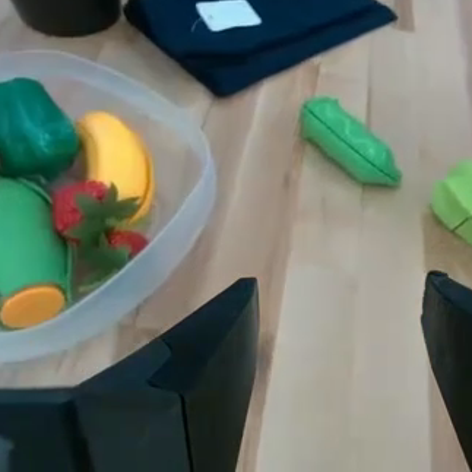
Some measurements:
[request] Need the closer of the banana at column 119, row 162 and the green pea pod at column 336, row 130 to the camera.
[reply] The banana.
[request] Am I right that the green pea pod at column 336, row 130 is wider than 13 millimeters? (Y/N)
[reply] Y.
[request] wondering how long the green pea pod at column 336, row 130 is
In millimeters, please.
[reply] About 89 millimeters.
